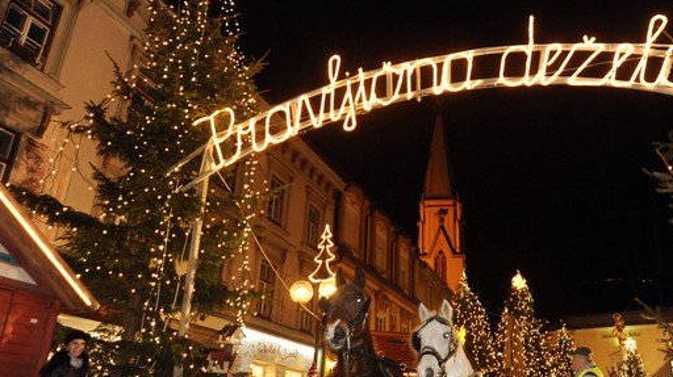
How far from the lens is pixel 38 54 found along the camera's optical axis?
13777 millimetres

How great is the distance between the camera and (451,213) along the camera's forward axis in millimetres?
56578

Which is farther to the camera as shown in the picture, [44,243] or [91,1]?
[91,1]

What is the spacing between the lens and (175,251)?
11.1 m

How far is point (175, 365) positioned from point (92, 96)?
8.72 metres

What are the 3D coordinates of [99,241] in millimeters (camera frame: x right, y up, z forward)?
(-4374, -967, 10213)

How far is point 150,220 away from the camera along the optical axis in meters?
10.8

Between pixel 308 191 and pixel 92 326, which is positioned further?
pixel 308 191

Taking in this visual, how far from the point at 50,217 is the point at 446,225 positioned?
4853 cm

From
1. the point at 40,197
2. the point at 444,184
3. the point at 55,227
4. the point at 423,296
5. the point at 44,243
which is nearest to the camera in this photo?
the point at 44,243

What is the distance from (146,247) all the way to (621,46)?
8.95m

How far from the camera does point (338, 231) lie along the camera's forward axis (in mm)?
28080

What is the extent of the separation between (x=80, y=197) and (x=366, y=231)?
767 inches

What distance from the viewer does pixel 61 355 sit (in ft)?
23.7

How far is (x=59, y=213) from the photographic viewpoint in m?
10.5

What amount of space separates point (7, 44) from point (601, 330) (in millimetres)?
67650

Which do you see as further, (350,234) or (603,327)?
(603,327)

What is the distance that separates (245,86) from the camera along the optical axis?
12.3m

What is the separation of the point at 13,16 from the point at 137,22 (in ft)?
12.7

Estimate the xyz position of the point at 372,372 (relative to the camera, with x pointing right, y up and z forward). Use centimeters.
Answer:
(47, -238, 724)

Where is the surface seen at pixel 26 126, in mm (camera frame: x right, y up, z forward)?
(-7394, 1478, 13161)

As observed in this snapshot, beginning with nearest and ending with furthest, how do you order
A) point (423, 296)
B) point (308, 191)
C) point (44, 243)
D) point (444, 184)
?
point (44, 243) → point (308, 191) → point (423, 296) → point (444, 184)

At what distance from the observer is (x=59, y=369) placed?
7.14m
